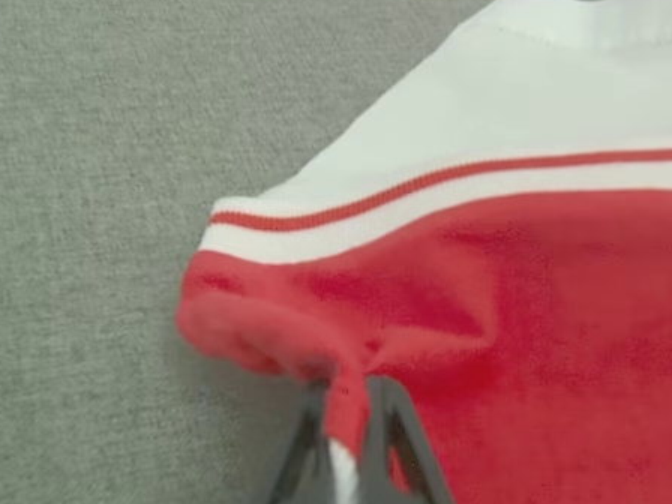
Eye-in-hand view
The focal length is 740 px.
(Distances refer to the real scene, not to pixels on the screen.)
spatial distance the spot at (398,227) to the spot at (282,116): 3 inches
extra depth of the spot at (282,116) over the spot at (132,258): 2 inches
depth of the spot at (30,62): 8 inches
measured depth of the spot at (398,227): 6 inches
nearer of the spot at (333,113) and the spot at (218,464): the spot at (218,464)
